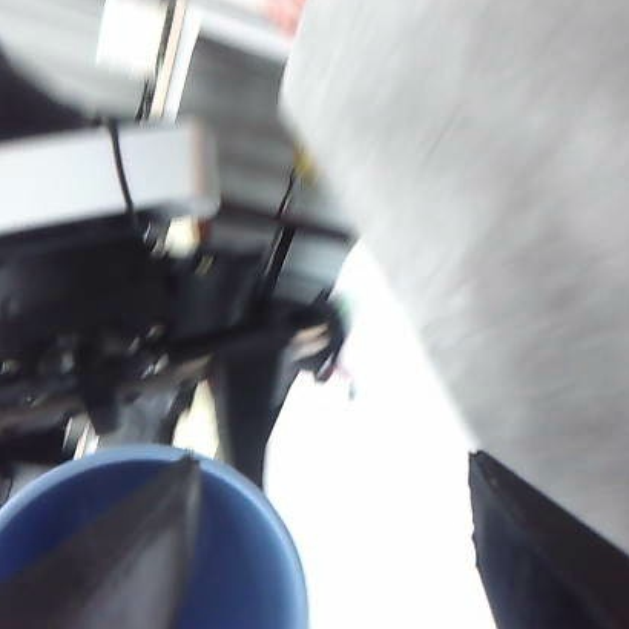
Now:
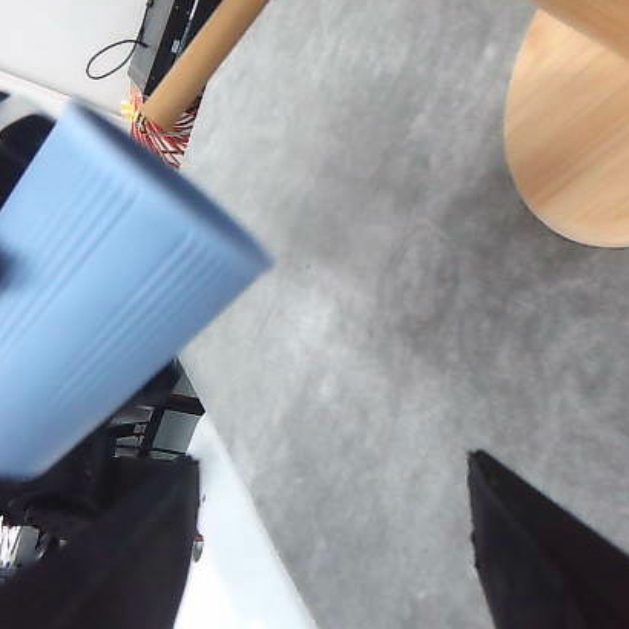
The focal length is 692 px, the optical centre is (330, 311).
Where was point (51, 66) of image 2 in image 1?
out of view
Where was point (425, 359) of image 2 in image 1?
out of view
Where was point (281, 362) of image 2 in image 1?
[461, 189]
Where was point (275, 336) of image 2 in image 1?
[452, 156]
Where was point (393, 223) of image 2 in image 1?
out of view
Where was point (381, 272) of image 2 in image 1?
out of view
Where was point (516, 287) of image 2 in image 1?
out of view
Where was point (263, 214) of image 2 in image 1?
out of view
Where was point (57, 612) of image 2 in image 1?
on the gripper
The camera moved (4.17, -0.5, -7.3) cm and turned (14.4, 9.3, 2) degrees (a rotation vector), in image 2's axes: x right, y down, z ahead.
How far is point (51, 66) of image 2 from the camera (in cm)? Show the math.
Same point in image 1: out of view, so can't triangulate
Depth ≈ 208.7 cm
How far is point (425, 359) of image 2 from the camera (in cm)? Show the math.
Same point in image 1: out of view, so can't triangulate
Depth ≈ 33.3 cm
